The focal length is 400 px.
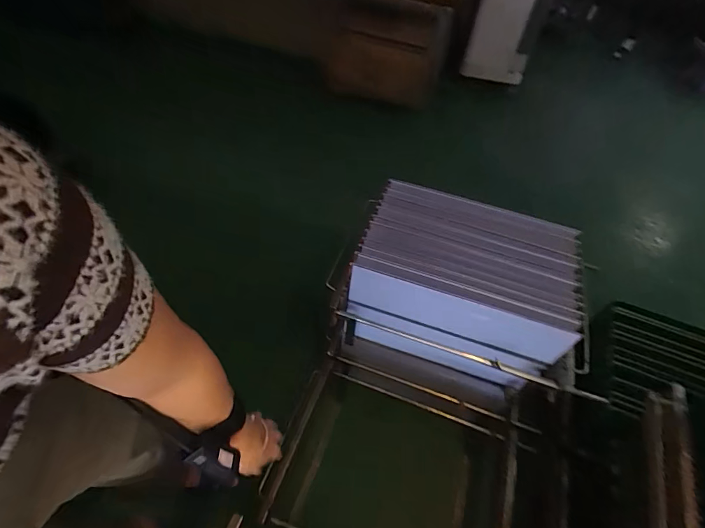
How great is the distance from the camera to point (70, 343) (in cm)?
23.8

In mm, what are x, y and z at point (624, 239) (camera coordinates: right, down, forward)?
(1299, -115, 1899)

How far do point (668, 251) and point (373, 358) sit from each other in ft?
5.491

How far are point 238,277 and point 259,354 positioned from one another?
0.842ft

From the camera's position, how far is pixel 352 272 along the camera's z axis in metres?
0.856

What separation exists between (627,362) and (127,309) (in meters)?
1.102

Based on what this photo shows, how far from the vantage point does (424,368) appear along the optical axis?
1.038 metres

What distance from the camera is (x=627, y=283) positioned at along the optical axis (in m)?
1.923

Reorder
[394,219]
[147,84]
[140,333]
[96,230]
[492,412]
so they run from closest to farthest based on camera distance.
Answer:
[96,230], [140,333], [394,219], [492,412], [147,84]

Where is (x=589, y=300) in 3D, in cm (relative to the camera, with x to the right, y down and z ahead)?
(121.0, 18.7, 202.8)

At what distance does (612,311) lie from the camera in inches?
40.38

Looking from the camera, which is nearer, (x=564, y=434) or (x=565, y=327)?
(x=565, y=327)

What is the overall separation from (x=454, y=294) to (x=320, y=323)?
1.672ft

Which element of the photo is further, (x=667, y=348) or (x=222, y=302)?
(x=222, y=302)

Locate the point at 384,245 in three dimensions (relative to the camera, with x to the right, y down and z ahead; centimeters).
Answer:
(7.0, -4.1, 87.6)

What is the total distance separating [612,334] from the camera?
1.004 metres

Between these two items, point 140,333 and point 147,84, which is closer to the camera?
point 140,333

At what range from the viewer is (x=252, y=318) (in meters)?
1.230

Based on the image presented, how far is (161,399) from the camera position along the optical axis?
0.397m

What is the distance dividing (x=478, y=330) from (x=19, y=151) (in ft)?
2.741

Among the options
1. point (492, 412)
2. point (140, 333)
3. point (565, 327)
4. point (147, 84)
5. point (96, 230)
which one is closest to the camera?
point (96, 230)

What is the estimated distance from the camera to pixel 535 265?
879mm

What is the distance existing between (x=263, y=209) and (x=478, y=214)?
0.762 metres
